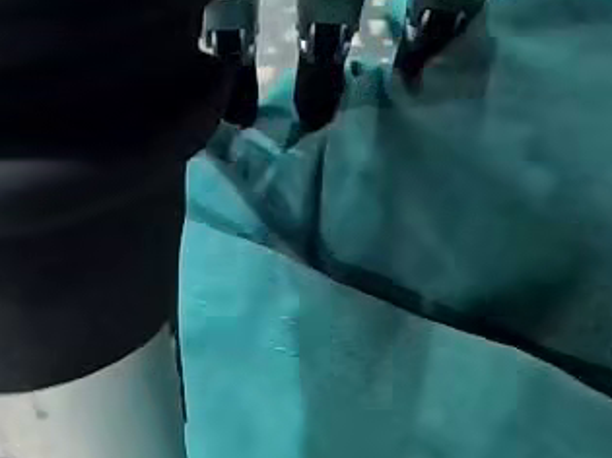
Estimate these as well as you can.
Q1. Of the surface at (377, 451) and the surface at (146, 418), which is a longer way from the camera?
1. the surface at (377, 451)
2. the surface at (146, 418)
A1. 1.

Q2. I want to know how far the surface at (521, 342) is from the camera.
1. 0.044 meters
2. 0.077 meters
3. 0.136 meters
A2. 3.

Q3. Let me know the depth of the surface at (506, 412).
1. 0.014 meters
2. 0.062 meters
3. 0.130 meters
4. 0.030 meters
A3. 3.

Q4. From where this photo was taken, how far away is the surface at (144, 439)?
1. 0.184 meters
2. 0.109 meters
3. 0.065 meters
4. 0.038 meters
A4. 3.

